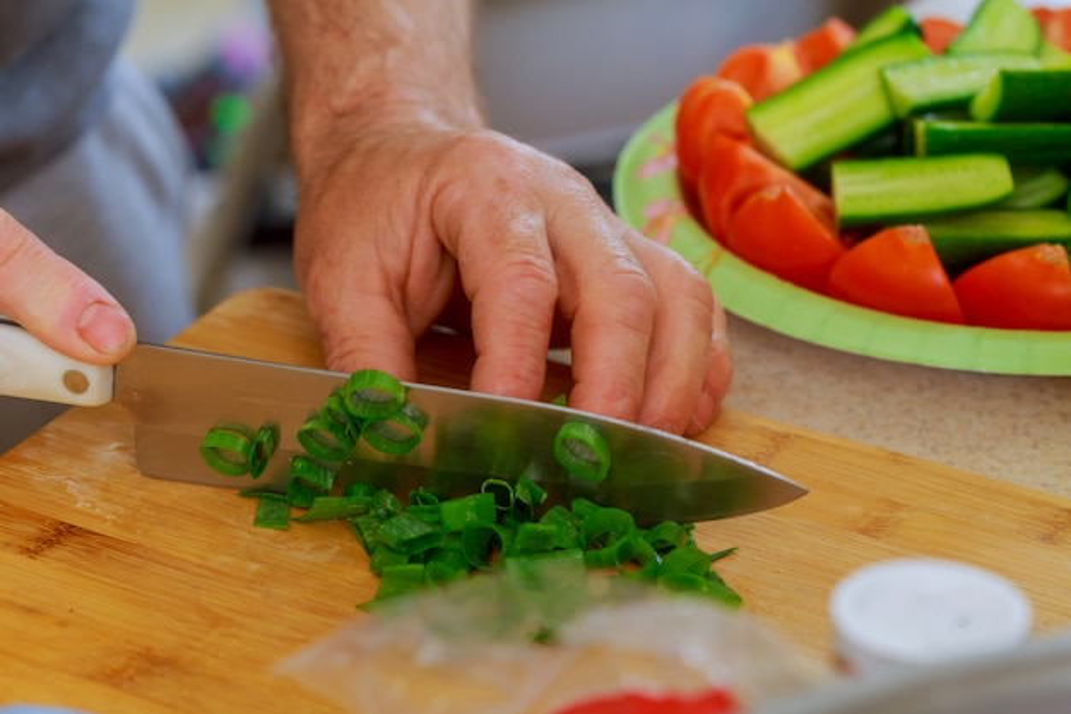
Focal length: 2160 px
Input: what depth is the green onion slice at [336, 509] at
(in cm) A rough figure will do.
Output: 66cm
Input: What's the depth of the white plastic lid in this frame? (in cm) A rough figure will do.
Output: 49cm
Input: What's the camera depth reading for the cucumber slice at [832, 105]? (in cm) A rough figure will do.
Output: 82cm
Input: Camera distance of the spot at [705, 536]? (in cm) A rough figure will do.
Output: 66cm
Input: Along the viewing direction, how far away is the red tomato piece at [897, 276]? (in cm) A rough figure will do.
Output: 74cm
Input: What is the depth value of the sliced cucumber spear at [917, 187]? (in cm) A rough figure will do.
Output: 78cm
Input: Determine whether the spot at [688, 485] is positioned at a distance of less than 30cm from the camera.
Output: No
